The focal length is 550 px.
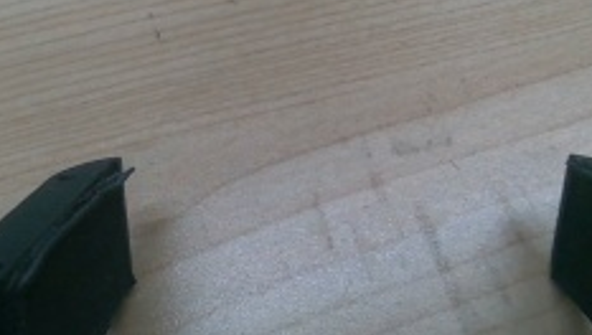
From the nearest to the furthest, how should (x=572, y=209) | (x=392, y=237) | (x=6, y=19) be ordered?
(x=572, y=209)
(x=392, y=237)
(x=6, y=19)

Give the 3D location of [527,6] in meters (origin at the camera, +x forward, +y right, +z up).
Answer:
(0.127, 0.053, 0.037)

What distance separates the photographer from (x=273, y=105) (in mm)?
117

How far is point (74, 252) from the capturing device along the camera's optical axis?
0.237ft

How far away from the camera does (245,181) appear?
0.362 ft

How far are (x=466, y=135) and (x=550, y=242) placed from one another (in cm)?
2.6

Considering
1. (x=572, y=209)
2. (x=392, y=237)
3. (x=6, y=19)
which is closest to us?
(x=572, y=209)

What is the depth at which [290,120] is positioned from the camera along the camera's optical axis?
11.6 cm

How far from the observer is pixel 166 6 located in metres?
0.127

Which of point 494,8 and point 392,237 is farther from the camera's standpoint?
point 494,8

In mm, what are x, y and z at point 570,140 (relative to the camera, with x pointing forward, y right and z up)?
(114, 56, 5)

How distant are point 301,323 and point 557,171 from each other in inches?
2.34

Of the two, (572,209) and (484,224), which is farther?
(484,224)

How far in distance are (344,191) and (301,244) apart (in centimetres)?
1.4

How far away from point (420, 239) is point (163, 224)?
49 millimetres

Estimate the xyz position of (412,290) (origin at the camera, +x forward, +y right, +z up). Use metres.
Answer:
(0.102, 0.021, -0.023)

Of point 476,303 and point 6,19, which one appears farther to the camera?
point 6,19

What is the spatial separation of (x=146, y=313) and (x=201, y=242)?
0.053ft

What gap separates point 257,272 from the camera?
0.103m

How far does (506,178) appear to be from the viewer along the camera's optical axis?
0.362ft

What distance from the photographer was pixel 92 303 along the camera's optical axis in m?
0.077

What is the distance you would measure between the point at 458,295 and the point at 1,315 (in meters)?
0.075

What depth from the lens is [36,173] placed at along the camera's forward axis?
11.1 cm
